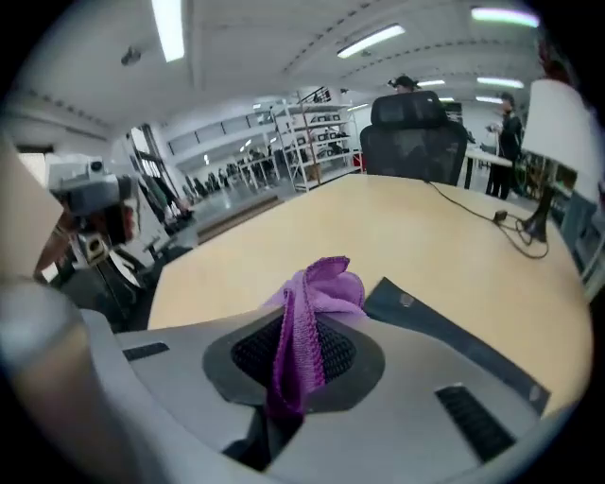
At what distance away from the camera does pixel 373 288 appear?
19.0 centimetres

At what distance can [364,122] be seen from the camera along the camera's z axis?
9.653 feet

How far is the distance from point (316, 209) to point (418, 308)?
393 millimetres

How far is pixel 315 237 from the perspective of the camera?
336 mm

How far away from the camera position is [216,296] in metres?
0.250

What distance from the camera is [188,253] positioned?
0.442 m

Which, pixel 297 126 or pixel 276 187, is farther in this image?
pixel 276 187

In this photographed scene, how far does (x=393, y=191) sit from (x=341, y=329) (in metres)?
0.544

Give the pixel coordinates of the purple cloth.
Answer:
[322, 287]

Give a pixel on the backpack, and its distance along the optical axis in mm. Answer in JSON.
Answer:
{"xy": [424, 316], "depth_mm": 127}

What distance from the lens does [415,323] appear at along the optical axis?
0.402 ft

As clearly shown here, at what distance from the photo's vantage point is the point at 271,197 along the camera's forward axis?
9.523ft

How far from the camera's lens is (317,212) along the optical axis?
0.451 m

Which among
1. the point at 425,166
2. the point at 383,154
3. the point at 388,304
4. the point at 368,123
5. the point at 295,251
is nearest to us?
the point at 388,304

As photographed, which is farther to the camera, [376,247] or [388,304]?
[376,247]

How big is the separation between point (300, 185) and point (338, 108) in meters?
2.255

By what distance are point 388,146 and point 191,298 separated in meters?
0.955

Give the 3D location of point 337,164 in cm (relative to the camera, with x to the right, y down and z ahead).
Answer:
(103.3, -209.2, 366.7)

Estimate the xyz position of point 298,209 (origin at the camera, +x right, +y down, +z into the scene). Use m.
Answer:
(-0.006, -0.107, 0.509)
